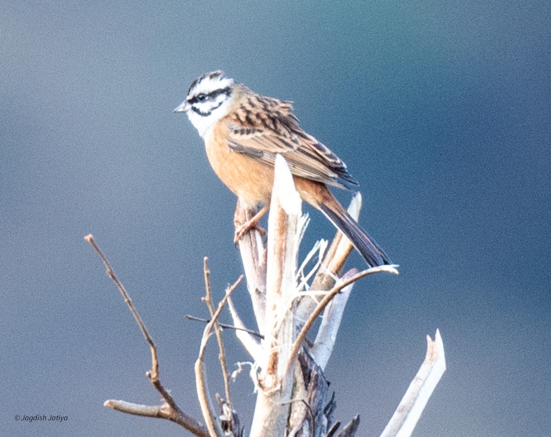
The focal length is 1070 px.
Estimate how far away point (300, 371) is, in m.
0.41
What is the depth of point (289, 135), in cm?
57.1
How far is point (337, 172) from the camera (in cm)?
53.5
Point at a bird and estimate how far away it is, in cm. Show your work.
Location: (258, 146)
Edges: (190, 86), (390, 262)
Apparent span = √((390 − 190)² + (262 − 86)²) = 266 px
Physical span ≈ 14.3 cm
Distance from the camera = focal length × physical span / apparent span = 1070 × 14.3 / 266 = 57.5 cm
